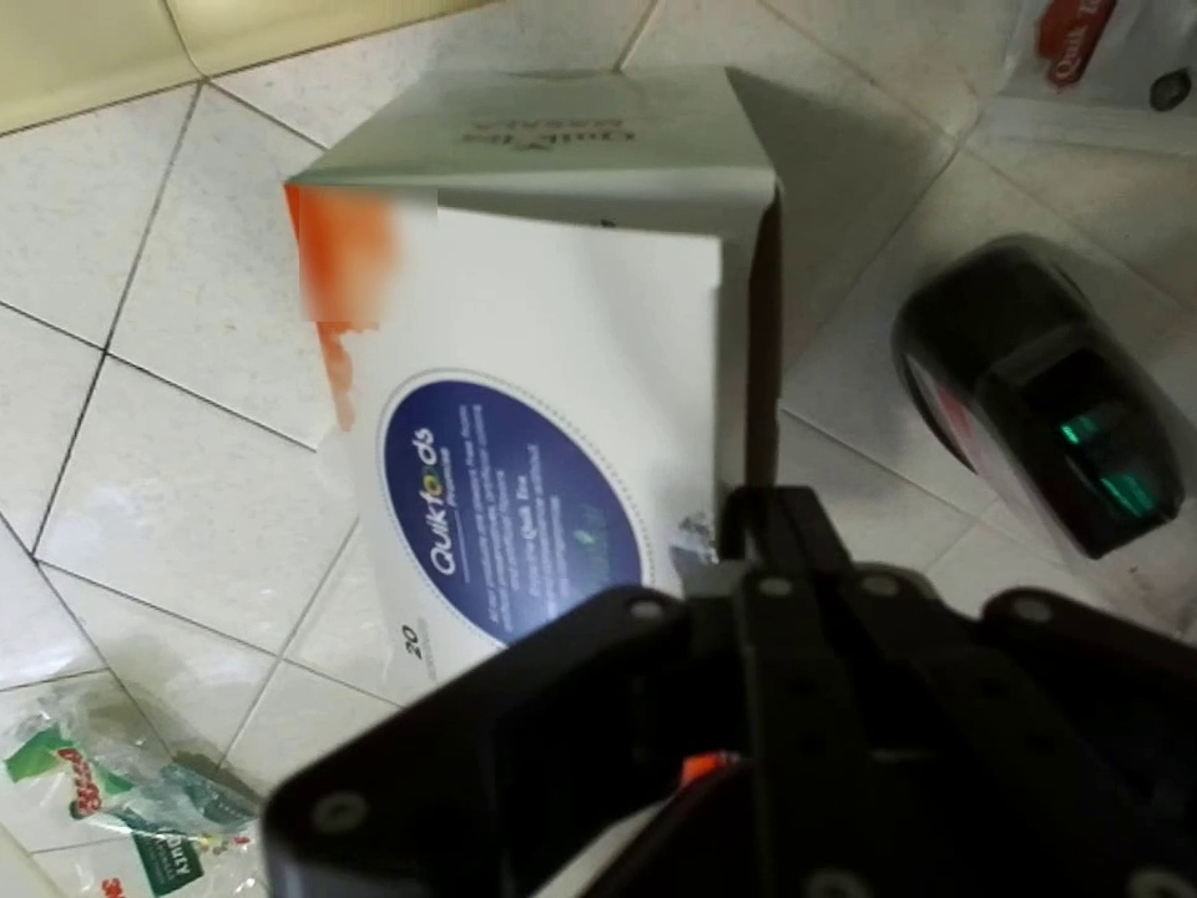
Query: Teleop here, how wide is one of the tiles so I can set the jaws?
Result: About 10.5 centimetres
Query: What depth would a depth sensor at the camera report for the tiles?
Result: About 36.4 centimetres
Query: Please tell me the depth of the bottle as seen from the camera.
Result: About 24.3 centimetres
